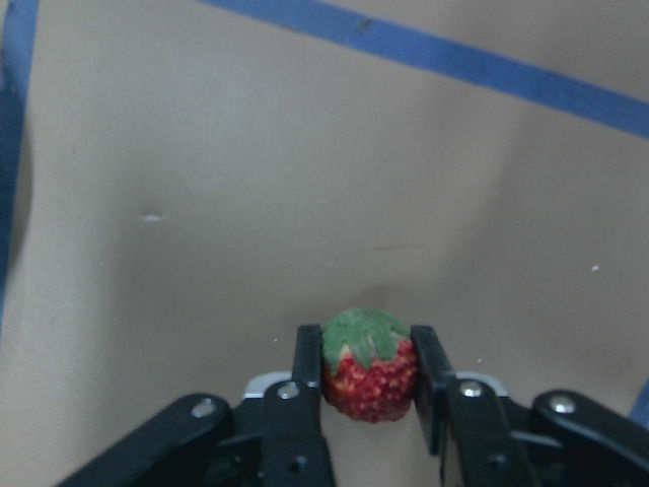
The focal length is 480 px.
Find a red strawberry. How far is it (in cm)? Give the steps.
Position in the image: (368, 350)
Edges: (369, 309), (369, 421)
Size in the image = 421 - 309 = 112 px
Real size ≈ 3.4 cm
Depth = focal length · real size / size in the image = 480 · 3.4 / 112 = 14.6 cm
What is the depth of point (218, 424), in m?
0.104
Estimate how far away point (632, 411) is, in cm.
17.2
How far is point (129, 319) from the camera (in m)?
0.167
